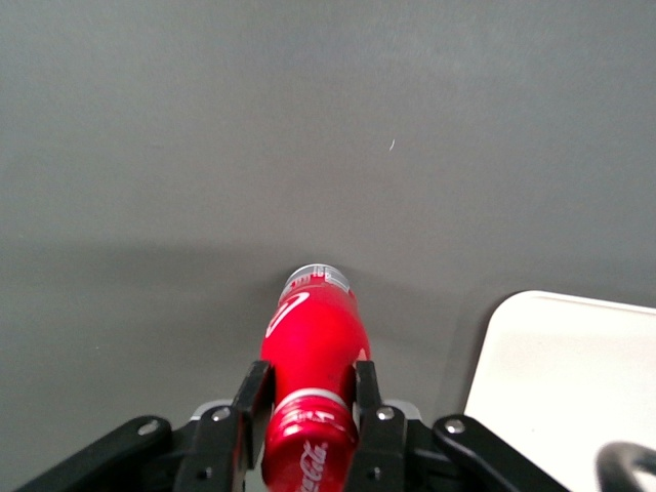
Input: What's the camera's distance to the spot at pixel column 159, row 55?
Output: I'd say 26.0 cm.
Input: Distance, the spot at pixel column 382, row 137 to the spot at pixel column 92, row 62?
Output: That's roughly 20.1 cm.
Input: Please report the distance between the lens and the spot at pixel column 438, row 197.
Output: 29.3 cm from the camera.
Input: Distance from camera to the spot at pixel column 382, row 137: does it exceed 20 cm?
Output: Yep
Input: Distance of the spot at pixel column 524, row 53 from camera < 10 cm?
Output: Nope
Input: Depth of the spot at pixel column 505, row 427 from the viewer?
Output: The camera is 34.2 cm from the spot at pixel column 505, row 427.
